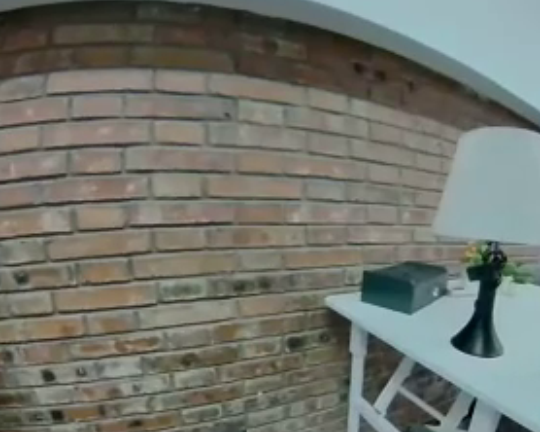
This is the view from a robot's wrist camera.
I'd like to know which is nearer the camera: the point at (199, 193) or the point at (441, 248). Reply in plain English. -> Of the two, the point at (199, 193) and the point at (441, 248), the one nearest the camera is the point at (199, 193).
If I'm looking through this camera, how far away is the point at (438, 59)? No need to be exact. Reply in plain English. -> Measured from the camera, the point at (438, 59) is 74 cm away.
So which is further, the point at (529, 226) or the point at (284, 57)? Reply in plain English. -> Between the point at (529, 226) and the point at (284, 57), the object deeper in the scene is the point at (284, 57).
